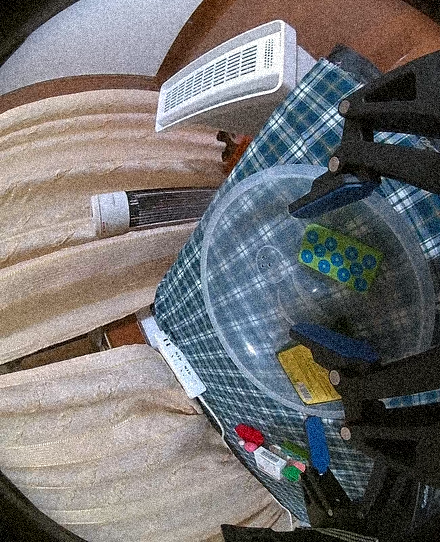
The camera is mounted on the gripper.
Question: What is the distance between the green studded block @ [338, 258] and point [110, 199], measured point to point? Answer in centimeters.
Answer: The distance is about 53.0 cm.

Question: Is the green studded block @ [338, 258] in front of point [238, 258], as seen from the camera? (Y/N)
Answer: Y.

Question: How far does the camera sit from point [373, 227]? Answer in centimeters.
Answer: About 12.1 cm from the camera.

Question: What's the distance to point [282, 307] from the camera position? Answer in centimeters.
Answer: Looks like 20.5 cm.

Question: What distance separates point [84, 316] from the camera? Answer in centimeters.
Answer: Depth: 43.0 cm.

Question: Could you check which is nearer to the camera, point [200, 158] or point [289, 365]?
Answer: That would be point [289, 365].

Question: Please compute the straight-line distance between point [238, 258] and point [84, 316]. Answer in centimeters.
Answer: Best guess: 47.1 cm.

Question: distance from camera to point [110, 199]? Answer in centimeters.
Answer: I'd say 44.1 cm.

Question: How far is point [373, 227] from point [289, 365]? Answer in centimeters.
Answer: Straight line: 13.1 cm.

